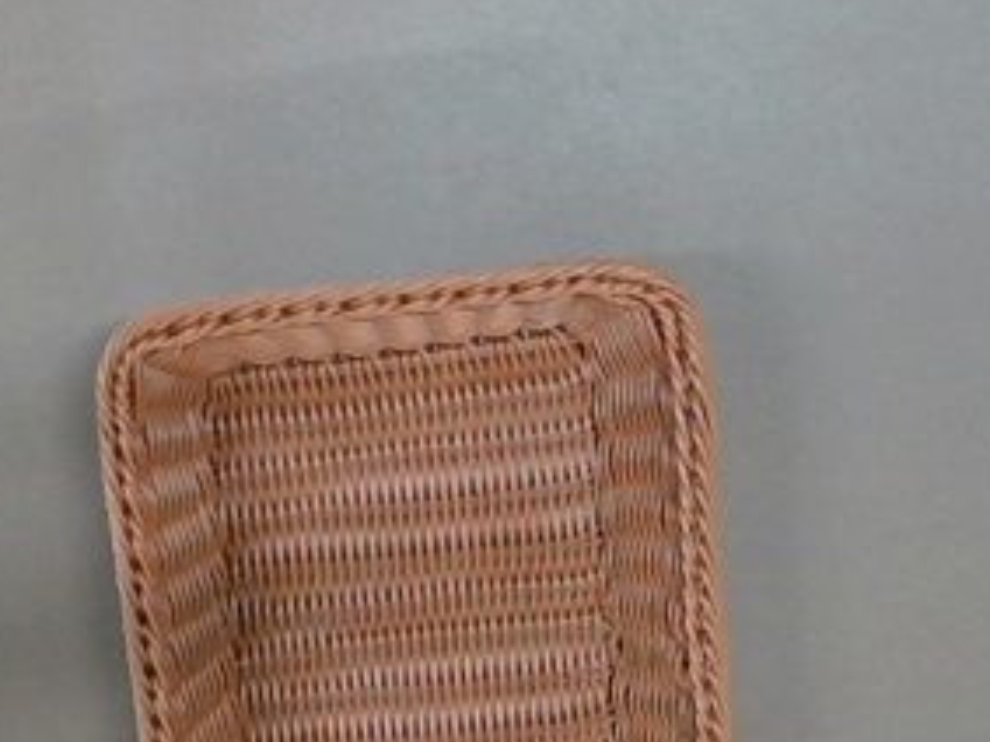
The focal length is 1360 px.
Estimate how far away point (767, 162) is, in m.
0.59
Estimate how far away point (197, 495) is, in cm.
59.0
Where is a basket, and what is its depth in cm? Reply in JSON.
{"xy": [418, 526], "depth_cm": 60.4}
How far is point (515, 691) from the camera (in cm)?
61.3
